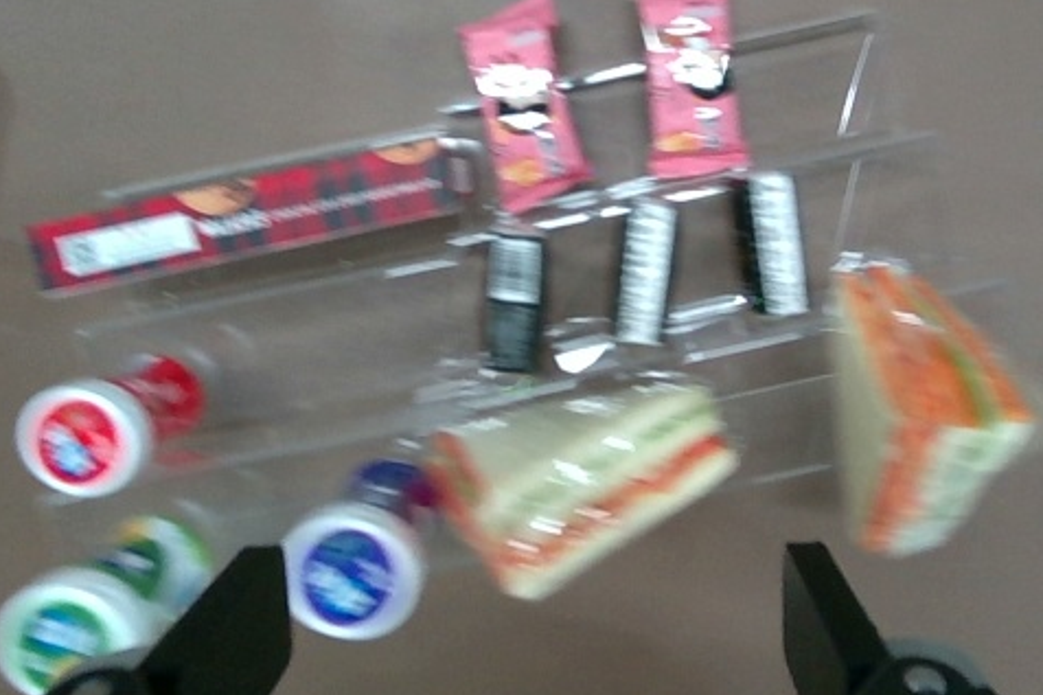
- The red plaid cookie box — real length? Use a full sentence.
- The maximum extent of the red plaid cookie box is roughly 23.6 cm.
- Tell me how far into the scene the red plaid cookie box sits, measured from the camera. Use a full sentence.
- The picture puts the red plaid cookie box at a depth of 46.2 cm.
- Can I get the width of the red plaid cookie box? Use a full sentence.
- To grasp the red plaid cookie box, the gripper must open about 4.4 cm.
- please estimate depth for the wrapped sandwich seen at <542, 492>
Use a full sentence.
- The distance from the camera to the wrapped sandwich seen at <542, 492> is 34.4 cm.
